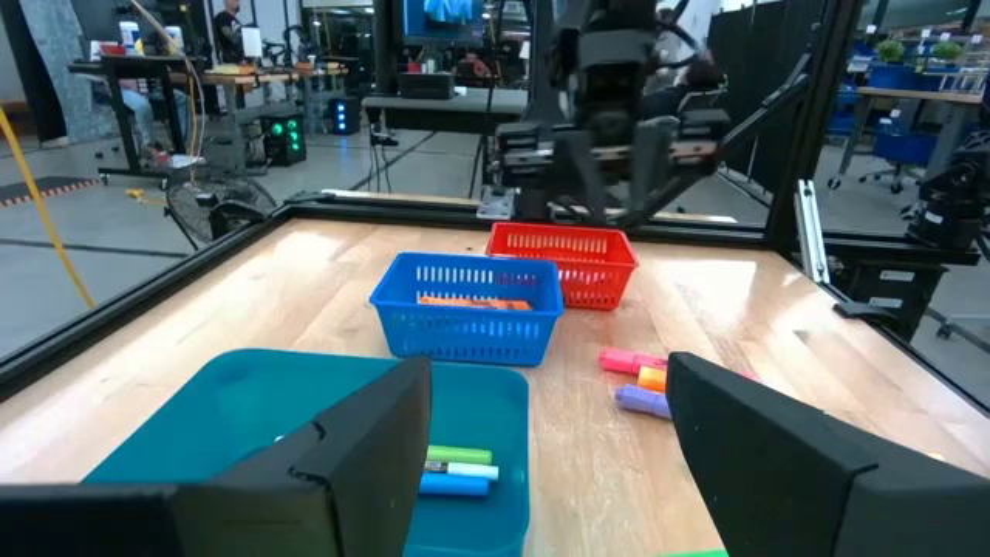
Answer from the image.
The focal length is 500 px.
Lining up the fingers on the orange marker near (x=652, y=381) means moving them four inches right and six inches down.
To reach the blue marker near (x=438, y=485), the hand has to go left.
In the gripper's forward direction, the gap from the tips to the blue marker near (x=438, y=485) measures five inches.
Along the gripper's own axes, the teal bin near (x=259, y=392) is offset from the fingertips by six inches left, four inches down and seven inches forward.
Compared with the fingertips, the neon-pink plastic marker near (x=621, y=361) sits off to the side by four inches right.
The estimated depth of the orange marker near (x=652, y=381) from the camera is fifteen inches.
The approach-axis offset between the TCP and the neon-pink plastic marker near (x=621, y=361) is eleven inches.
